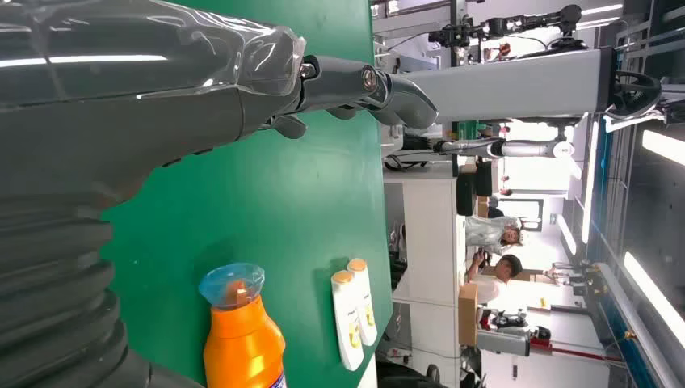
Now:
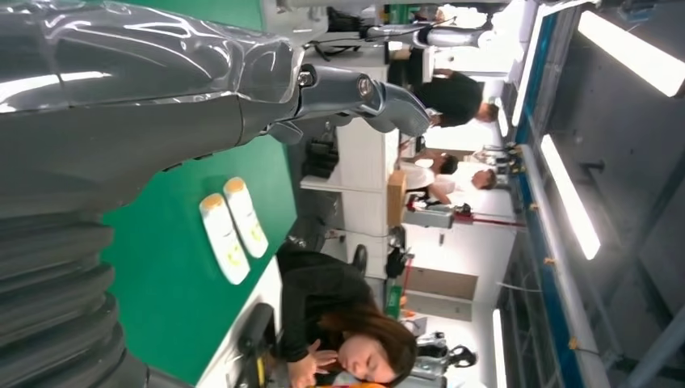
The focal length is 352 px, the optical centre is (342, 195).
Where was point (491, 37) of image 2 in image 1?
[567, 147]
